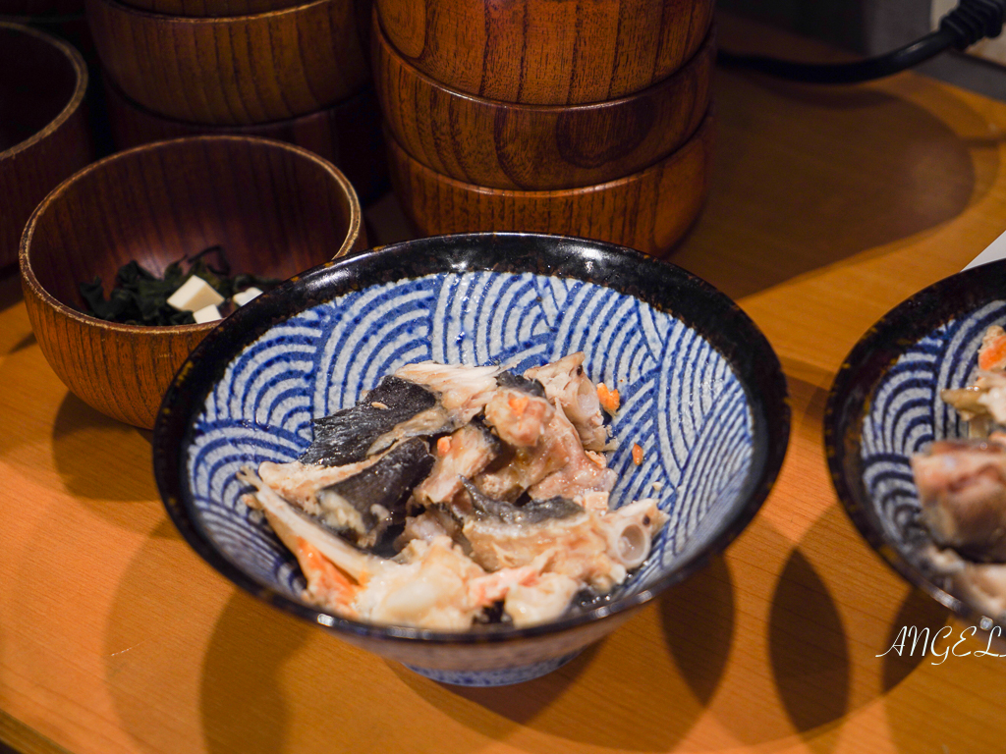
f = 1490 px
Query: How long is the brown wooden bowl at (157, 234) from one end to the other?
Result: 11.7 centimeters
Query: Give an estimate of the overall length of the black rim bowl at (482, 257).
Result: 17.7 centimeters
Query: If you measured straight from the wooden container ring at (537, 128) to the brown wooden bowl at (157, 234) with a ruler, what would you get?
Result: 15.7 centimeters
